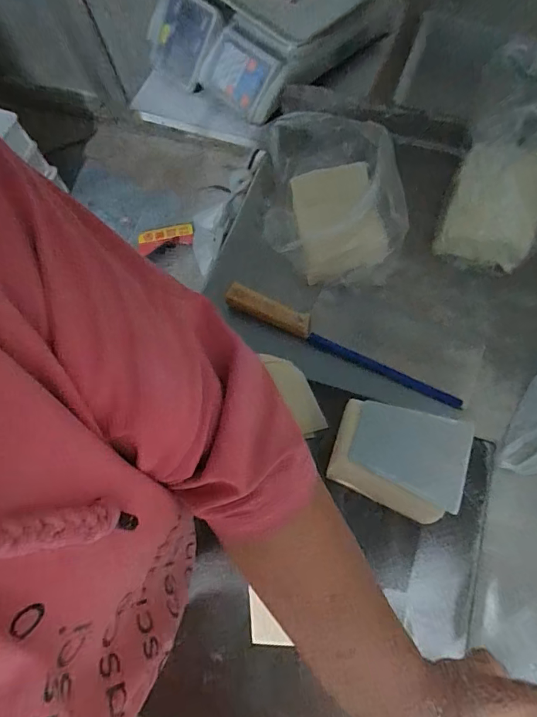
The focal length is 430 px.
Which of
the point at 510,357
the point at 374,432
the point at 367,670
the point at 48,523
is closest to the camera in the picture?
the point at 48,523

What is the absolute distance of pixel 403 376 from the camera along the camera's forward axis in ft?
1.731

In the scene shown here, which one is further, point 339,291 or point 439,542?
point 339,291

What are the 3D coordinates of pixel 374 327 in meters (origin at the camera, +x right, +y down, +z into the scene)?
(0.137, -0.041, 0.553)

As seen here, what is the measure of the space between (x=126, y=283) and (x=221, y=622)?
38.2 centimetres

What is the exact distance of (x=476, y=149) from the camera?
1.662 ft

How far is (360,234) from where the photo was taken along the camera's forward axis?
529 millimetres

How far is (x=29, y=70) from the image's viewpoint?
163.3 cm

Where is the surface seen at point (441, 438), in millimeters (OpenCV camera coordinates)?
(165, 74, 414)

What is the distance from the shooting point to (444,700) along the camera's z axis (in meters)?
0.276

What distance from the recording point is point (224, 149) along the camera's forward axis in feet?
4.705

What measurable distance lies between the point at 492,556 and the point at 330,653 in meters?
0.265

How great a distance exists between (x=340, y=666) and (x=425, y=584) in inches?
8.05

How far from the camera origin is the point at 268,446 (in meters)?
0.267

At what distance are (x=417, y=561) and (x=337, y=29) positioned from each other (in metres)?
0.744

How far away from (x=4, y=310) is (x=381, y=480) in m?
0.356

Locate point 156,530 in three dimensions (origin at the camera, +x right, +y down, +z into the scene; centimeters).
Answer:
(-6.8, 10.4, 27.4)

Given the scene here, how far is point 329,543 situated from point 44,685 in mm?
164

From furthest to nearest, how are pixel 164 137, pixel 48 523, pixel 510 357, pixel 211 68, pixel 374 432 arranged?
pixel 164 137 → pixel 211 68 → pixel 510 357 → pixel 374 432 → pixel 48 523

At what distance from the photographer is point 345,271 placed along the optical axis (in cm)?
56.2

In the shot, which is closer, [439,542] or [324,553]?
[324,553]

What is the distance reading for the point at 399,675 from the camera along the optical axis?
0.897ft

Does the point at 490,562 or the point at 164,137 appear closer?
the point at 490,562
